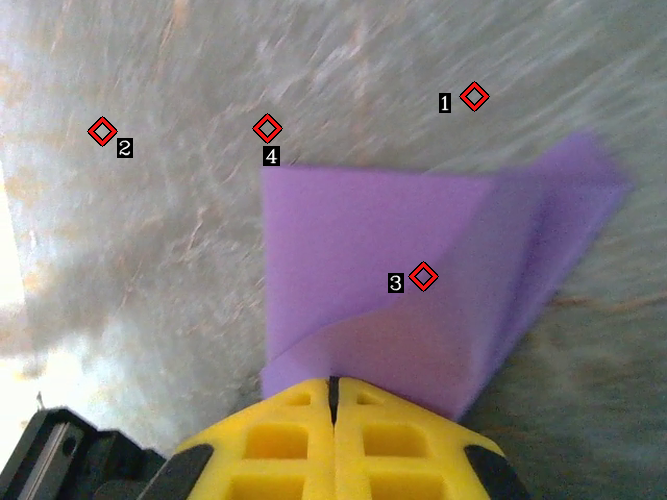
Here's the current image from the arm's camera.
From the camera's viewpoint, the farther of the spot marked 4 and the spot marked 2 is the spot marked 2.
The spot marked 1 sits 0.070 m from the camera.
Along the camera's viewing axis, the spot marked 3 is 0.078 m out.
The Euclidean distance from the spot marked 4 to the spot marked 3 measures 0.063 m.
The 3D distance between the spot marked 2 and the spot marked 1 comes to 0.208 m.
